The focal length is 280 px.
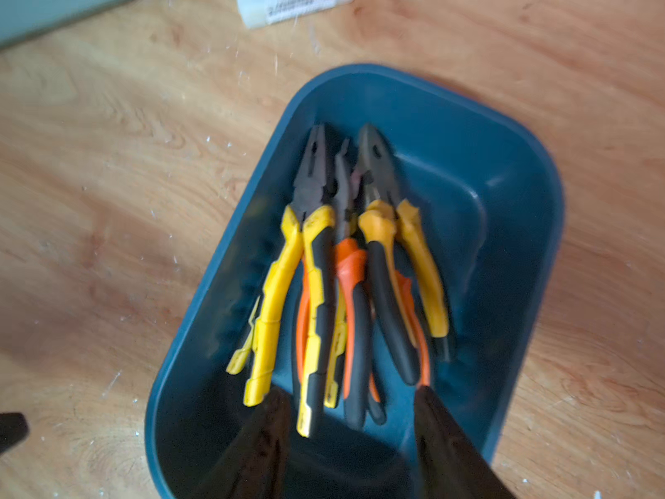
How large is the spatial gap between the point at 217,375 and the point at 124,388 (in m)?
0.072

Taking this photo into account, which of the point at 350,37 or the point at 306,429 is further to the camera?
the point at 350,37

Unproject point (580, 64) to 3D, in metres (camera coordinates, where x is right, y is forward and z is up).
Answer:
(0.211, 0.221, 0.147)

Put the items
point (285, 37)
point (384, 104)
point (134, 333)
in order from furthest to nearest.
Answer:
point (285, 37), point (134, 333), point (384, 104)

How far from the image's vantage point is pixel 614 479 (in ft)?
0.599

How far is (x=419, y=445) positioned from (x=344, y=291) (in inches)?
3.69

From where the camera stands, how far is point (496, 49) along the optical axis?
0.749 feet

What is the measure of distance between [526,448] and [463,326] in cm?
8.9

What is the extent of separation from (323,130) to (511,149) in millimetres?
118

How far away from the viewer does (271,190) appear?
17.8 cm

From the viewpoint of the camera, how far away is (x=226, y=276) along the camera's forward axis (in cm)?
16.9

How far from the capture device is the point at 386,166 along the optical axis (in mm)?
199

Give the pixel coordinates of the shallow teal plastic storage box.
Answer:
(520,225)

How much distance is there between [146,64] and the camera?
9.72 inches

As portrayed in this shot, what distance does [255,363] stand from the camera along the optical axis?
0.185 metres

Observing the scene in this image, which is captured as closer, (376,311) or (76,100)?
(376,311)

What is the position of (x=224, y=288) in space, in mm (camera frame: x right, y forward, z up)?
(-63, 171, -21)

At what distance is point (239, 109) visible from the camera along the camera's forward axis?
23.6cm
